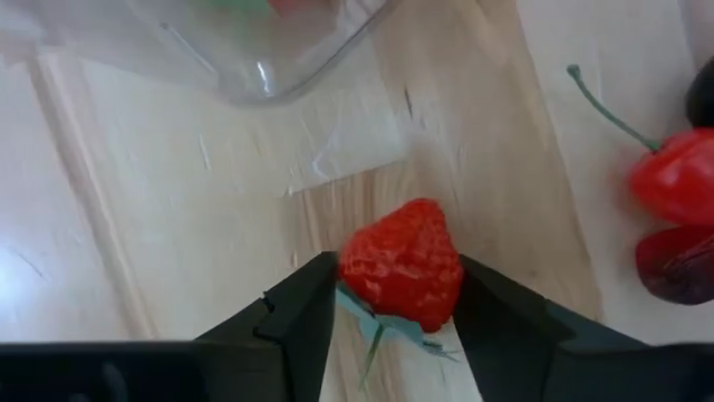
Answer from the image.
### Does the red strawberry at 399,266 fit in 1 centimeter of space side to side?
no

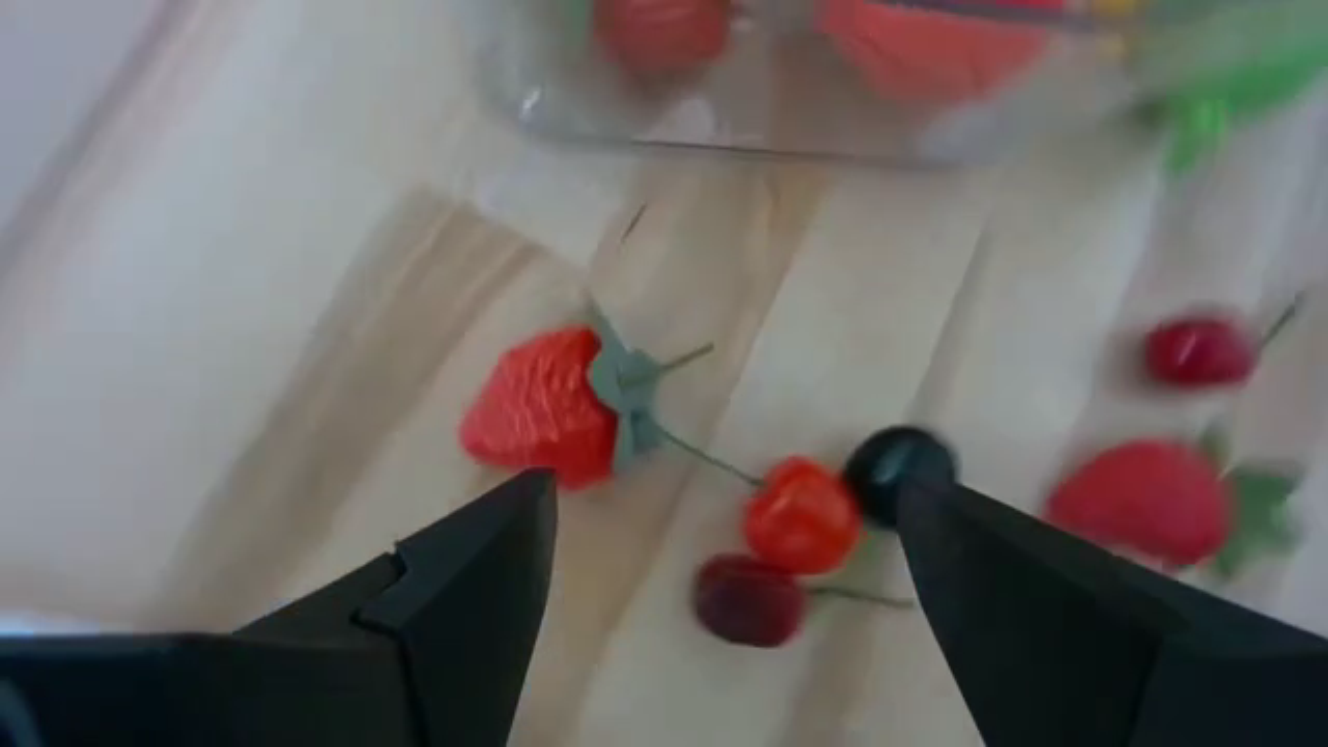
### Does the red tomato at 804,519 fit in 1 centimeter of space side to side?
no

